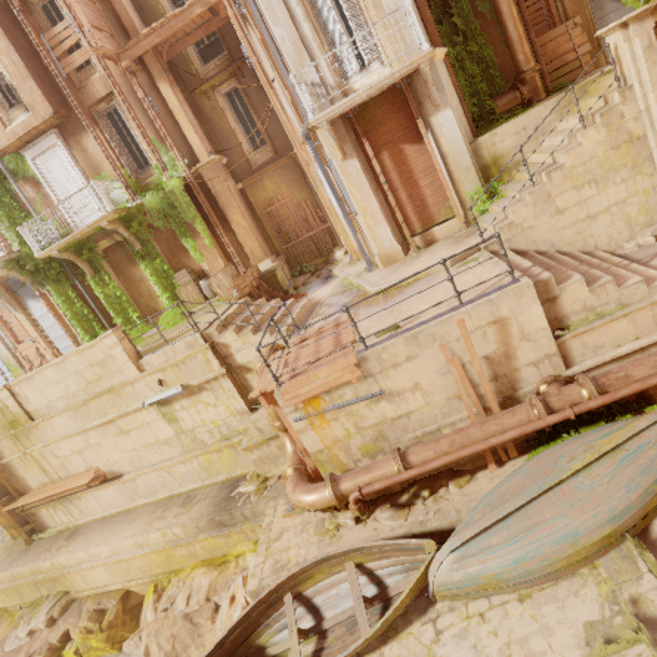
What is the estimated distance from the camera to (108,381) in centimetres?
1475

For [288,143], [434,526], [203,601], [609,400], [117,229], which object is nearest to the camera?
[609,400]

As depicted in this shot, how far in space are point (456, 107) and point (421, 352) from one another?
761 cm

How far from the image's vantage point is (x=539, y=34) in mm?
14539

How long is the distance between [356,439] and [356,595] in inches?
115

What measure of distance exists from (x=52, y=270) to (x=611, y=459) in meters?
19.6

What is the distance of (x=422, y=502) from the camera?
383 inches

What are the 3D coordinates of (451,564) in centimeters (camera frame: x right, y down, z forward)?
(196, 378, 750)

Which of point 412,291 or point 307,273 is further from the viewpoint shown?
point 307,273

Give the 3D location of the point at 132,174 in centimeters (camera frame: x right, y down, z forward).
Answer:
(-746, -580, 1794)

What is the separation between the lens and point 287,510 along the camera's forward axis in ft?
38.0

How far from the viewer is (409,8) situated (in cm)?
1099

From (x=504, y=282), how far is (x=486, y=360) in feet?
5.03

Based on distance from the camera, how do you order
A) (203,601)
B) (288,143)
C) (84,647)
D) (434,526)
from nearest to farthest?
(434,526) → (203,601) → (84,647) → (288,143)

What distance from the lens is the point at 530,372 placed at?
30.1 feet

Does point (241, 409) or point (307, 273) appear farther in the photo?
point (307, 273)

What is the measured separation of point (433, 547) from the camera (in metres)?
7.96

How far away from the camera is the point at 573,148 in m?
10.7

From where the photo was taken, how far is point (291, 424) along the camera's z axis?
9847 millimetres

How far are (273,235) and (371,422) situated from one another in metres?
12.1

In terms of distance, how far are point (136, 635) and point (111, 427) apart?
633cm

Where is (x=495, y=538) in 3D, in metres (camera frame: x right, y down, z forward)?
(2.61, 3.29, 7.37)

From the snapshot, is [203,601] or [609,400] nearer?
[609,400]
